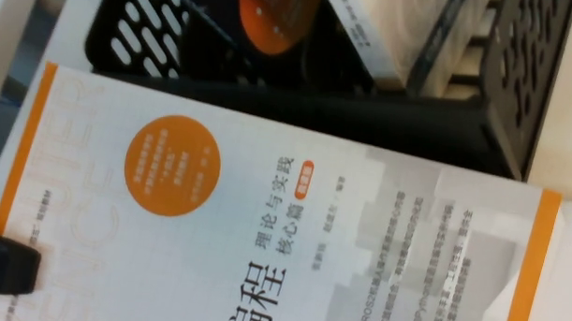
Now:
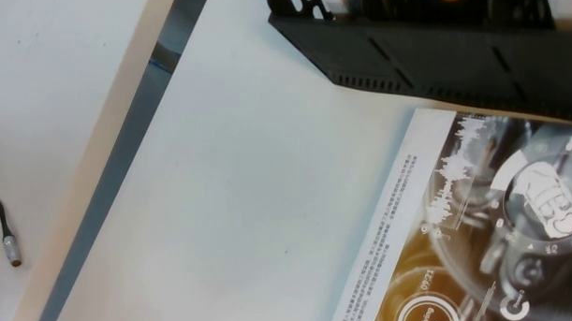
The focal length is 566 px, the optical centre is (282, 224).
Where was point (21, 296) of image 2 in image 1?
out of view
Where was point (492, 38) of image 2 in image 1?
[311, 100]
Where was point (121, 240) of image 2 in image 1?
out of view
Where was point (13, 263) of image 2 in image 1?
out of view
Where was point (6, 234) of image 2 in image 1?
out of view
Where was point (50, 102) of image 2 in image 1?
out of view
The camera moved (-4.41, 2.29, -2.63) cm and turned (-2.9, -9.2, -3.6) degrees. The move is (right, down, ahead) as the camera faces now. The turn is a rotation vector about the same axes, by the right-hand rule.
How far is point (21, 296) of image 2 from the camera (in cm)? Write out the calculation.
Match in image 1: out of view, so can't triangulate
Estimated depth ≈ 63.3 cm
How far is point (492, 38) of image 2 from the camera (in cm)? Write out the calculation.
Match in image 1: (311, 100)
Lens distortion: small
Without the rotation = (311, 100) rotated by (2.9, 9.2, 3.6) degrees = (414, 71)
Parallax in x = 414 - 492 = -78 px
Pixels from centre = 414 - 282 = 132 px
Depth = (focal length × move right - pixels from centre × move ahead) / parallax = (566 × (-4.41) - 132 × (-2.63)) / (-78) = (-2496.06 - (-347.16)) / (-78) = -2148.9 / (-78) = 27.6 cm
